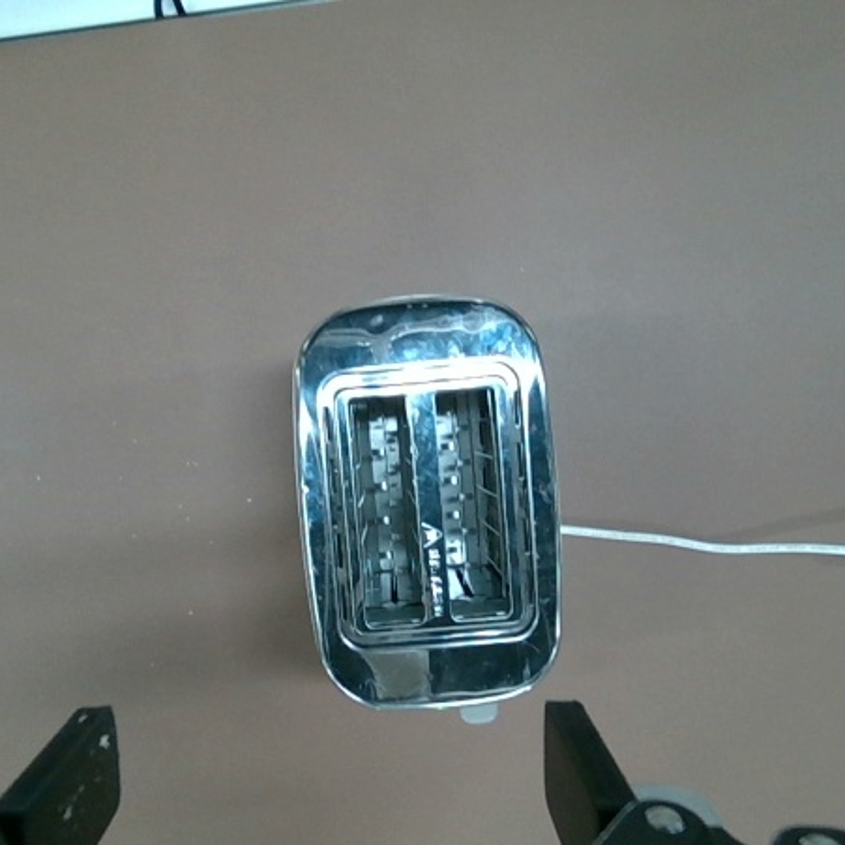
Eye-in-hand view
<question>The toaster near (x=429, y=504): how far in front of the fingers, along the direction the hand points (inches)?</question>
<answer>10.7</answer>
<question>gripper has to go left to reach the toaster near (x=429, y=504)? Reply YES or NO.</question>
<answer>NO</answer>
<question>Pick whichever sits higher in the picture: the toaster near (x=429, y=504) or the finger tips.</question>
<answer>the toaster near (x=429, y=504)</answer>
